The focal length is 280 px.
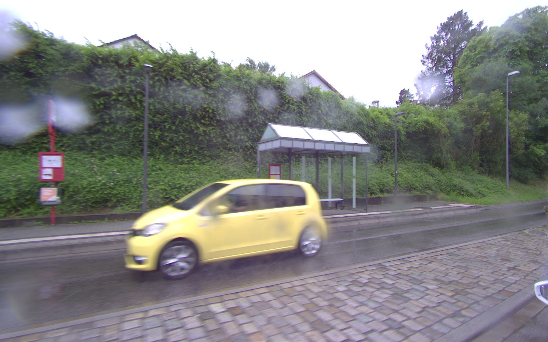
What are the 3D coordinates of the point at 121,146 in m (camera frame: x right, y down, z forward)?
(-5.74, -0.95, 10.43)

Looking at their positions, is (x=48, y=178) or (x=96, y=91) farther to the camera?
(x=96, y=91)

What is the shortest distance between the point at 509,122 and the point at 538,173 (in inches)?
638

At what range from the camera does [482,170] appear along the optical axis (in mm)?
22221

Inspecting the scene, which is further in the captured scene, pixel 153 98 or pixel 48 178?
pixel 153 98

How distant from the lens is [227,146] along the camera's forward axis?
1217 cm

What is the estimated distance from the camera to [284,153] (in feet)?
44.2

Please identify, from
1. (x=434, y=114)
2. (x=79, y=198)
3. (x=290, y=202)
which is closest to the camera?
(x=290, y=202)

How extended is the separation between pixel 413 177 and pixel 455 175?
5.25 metres

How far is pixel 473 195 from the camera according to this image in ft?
56.5

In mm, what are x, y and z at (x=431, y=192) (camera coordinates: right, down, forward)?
(9188, 1104, 16596)

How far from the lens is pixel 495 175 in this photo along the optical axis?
2355cm

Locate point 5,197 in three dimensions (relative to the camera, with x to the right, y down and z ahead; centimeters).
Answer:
(-734, 64, 762)

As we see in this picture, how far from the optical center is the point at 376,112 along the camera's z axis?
17.0 metres

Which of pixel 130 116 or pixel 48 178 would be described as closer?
pixel 48 178

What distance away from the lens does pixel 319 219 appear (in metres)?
5.42

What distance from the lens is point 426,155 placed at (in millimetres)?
19907

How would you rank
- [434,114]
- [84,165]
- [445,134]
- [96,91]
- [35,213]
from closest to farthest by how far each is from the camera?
[35,213]
[84,165]
[96,91]
[434,114]
[445,134]

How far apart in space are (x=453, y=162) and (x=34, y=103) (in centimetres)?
2457

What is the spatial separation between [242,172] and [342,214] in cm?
652

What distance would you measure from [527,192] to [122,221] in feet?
82.2

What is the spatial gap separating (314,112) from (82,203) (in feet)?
34.4

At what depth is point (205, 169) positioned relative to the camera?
36.7 feet
